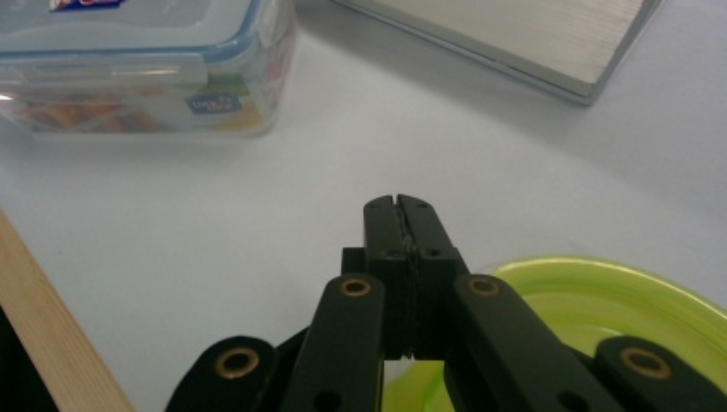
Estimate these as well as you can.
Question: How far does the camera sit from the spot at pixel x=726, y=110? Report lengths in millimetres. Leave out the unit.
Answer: 211

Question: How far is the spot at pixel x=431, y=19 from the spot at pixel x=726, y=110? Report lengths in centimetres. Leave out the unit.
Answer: 18.1

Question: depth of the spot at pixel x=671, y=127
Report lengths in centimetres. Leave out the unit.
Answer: 20.9

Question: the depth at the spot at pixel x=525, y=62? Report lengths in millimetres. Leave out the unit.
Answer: 228

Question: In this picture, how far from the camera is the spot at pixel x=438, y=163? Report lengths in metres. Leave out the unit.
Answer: 0.213

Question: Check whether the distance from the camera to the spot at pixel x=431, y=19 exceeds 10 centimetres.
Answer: yes

